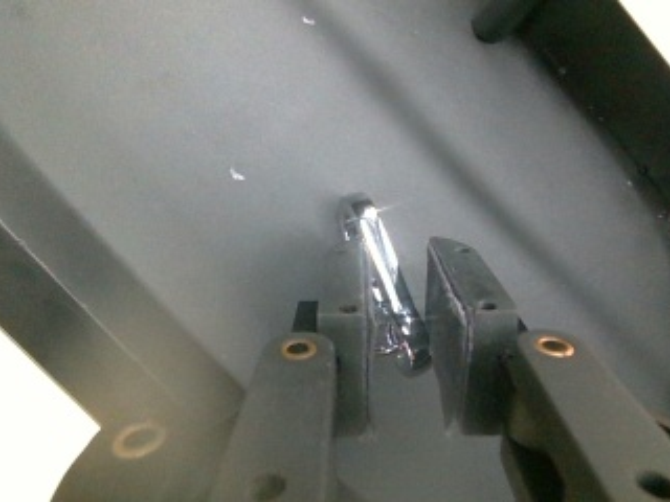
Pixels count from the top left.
Calculate the distance from the point at (x=243, y=84) to the point at (x=3, y=214). In metres, please. Roughly is fine. Digits only. -> 0.07
Need to know the nearer one: the point at (x=289, y=381) or the point at (x=179, y=266). -> point at (x=289, y=381)
What depth does the camera see the point at (x=262, y=254) at? In metres, please. Roughly is fine. Digits only. -> 0.13
